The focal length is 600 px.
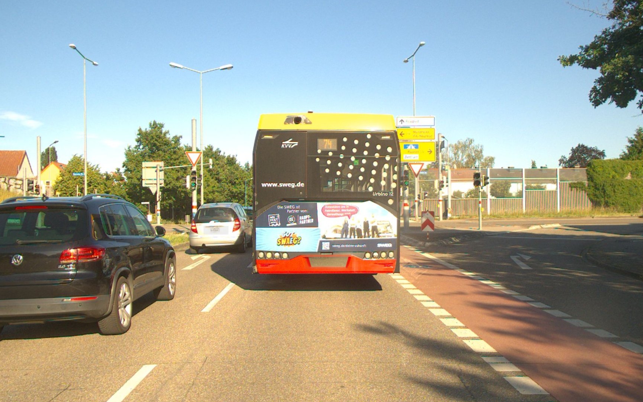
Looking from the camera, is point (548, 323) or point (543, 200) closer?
point (548, 323)

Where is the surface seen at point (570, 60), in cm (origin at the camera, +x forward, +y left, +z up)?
(1440, -601, 324)

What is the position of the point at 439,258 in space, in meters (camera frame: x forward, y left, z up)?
(17.60, -3.46, -1.60)

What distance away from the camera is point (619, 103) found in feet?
48.0

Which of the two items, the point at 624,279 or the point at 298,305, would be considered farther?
the point at 624,279

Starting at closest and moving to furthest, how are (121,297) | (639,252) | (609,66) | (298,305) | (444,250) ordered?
1. (121,297)
2. (298,305)
3. (609,66)
4. (639,252)
5. (444,250)

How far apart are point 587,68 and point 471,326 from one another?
955cm

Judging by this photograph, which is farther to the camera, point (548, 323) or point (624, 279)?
point (624, 279)

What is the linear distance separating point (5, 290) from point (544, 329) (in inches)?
247

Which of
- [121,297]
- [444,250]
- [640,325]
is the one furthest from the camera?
[444,250]

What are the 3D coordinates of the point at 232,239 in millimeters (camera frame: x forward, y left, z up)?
(18707, 2752, -1140)

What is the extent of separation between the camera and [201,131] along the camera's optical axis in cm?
3278

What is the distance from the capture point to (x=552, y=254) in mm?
18805

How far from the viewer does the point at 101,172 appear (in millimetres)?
69982

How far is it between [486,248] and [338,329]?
47.4 feet

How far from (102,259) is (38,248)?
2.47 feet

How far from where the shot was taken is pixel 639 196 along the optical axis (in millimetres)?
64453

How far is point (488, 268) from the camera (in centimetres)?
1484

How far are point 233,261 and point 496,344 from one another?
35.2ft

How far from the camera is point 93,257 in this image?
665 centimetres

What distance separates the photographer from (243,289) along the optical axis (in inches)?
435

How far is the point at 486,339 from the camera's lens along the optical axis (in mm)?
6957

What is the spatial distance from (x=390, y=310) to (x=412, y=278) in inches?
156
